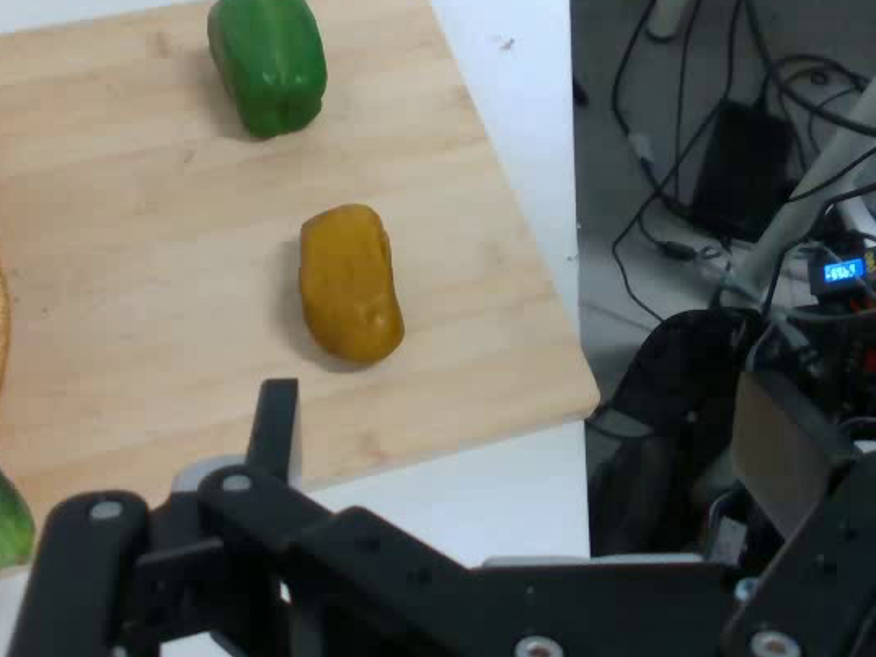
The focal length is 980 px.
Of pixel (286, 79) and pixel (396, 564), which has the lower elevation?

Pixel (286, 79)

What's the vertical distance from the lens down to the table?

Approx. 50.9 centimeters

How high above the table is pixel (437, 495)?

Approx. 0.0 centimeters

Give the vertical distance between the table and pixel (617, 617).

Approx. 39.9 centimeters

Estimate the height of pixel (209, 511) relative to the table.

Approx. 38.0 centimeters

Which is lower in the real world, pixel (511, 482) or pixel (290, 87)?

Pixel (511, 482)

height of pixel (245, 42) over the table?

Approx. 6.7 centimeters

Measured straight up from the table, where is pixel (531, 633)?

Approx. 41.1 centimeters

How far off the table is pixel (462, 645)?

Approx. 41.1 centimeters

